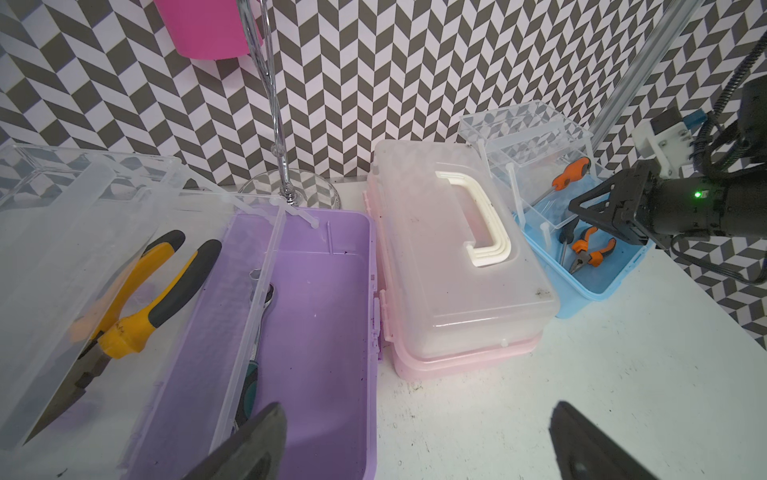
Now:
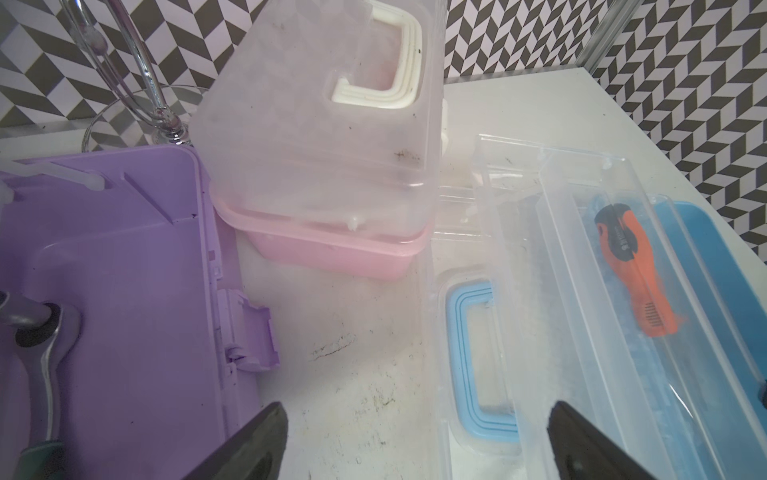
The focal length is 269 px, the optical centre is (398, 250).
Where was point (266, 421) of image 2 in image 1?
on the gripper
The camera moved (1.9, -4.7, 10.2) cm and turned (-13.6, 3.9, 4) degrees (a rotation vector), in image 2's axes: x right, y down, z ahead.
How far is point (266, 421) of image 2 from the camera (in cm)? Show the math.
Match in image 1: it moves with the camera, so can't triangulate
Estimated depth ≈ 8.6 cm
